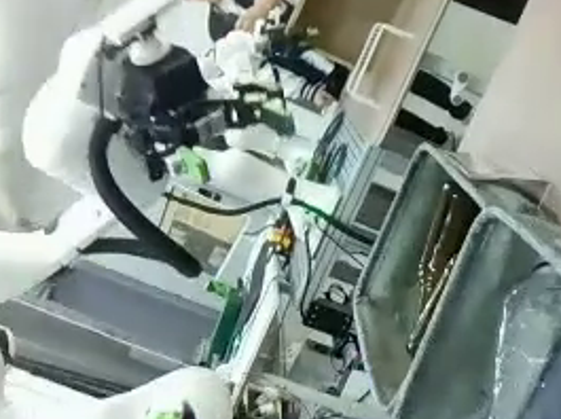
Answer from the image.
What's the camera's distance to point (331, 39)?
Close to 240.7 centimeters.
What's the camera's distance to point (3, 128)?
Close to 463.3 centimeters.
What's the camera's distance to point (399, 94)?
Close to 208.5 centimeters.
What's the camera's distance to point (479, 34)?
Close to 212.5 centimeters.
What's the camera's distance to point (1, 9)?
Close to 383.7 centimeters.
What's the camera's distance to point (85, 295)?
Close to 531.0 centimeters.
